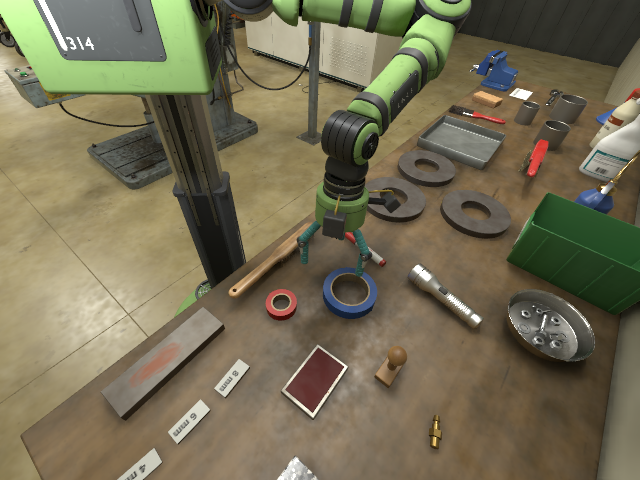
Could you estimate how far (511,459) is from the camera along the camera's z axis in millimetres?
470

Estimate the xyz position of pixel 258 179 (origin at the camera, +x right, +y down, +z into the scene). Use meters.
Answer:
(-0.483, -0.475, 2.423)

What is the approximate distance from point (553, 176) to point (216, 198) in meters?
1.080

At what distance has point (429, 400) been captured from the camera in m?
0.522

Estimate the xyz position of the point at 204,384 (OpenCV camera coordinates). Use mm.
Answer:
(-196, 245, 524)

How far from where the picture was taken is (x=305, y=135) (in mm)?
2920

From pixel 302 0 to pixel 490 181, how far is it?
30.53 inches

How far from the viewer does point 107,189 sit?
89.01 inches

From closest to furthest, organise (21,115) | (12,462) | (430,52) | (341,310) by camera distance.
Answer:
1. (430,52)
2. (341,310)
3. (12,462)
4. (21,115)

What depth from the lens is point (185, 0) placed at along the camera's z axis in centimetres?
44.3

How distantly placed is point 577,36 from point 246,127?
5.633m

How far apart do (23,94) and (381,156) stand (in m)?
2.348

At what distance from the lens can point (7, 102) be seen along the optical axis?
3.131 metres

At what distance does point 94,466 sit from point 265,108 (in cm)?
333.9

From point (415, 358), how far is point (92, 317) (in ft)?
5.482

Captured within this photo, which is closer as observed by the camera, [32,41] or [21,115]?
[32,41]

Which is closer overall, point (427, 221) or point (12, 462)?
point (427, 221)

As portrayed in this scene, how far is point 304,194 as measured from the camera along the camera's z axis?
2.319m

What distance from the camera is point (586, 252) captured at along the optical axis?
61.5 centimetres

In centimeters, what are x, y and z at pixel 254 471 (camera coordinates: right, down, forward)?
(-9.5, 33.5, 44.6)

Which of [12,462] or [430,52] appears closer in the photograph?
[430,52]

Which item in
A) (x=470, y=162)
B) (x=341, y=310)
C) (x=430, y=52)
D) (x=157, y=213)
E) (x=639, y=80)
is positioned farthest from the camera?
(x=639, y=80)

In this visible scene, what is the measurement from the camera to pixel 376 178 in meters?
0.922
